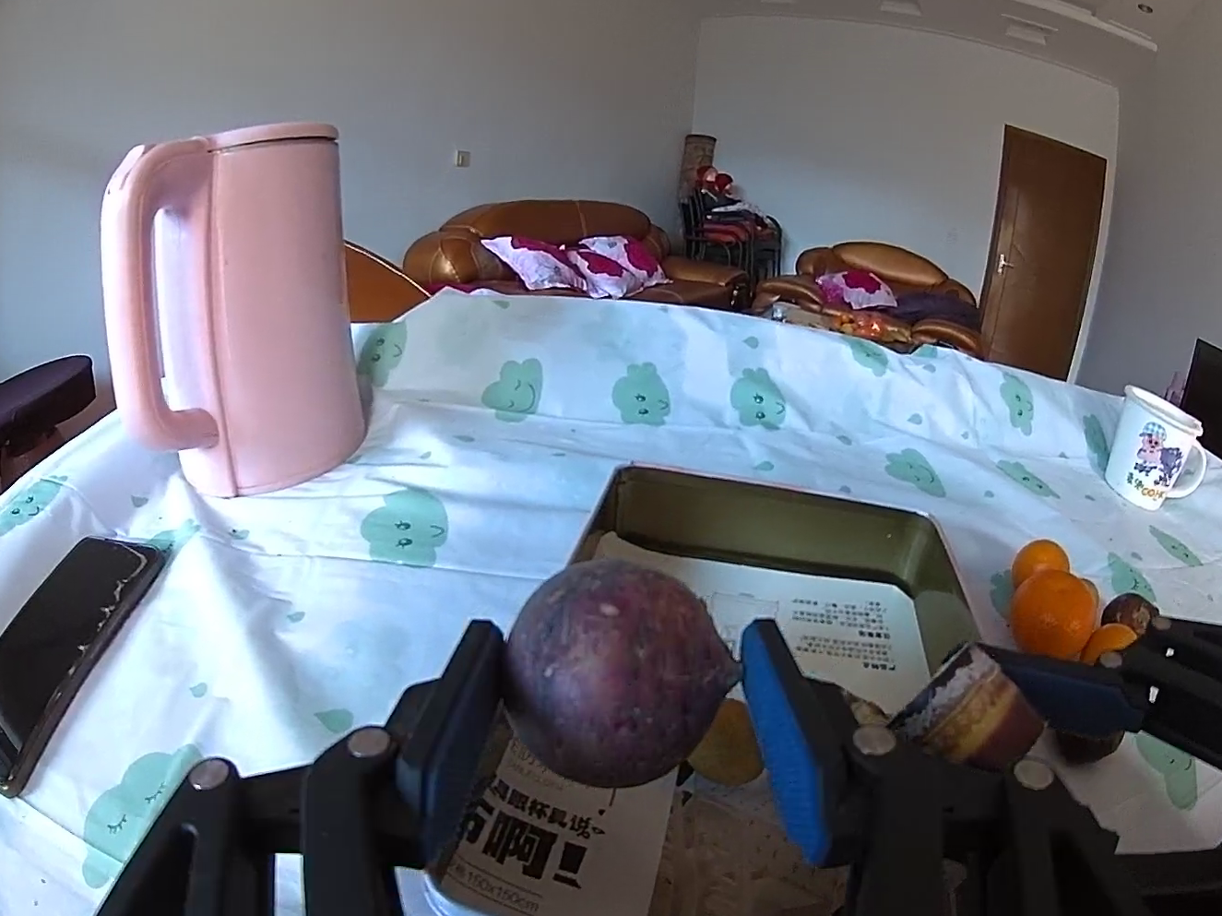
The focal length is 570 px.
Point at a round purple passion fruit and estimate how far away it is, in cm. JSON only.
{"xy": [620, 668], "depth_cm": 10.0}
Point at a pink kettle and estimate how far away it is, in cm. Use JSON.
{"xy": [220, 231], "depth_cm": 22.0}
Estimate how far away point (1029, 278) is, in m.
3.245
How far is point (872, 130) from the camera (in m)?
3.424
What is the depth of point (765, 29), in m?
3.452
